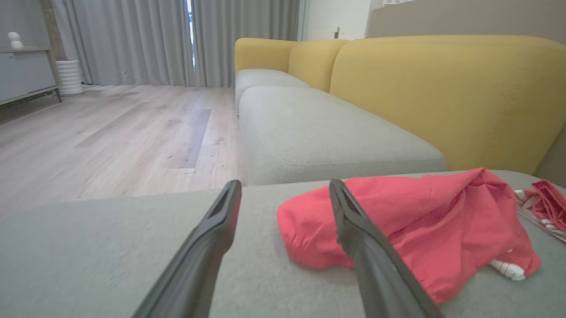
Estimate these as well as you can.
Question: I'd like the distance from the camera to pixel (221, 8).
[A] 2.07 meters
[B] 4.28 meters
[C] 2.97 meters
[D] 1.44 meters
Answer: [C]

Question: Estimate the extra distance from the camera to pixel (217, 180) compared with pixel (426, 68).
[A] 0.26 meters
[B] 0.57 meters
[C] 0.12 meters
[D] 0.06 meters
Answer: [A]

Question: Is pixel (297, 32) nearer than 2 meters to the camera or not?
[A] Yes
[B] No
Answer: [B]

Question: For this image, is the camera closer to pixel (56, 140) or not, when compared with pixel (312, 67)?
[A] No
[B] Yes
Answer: [B]

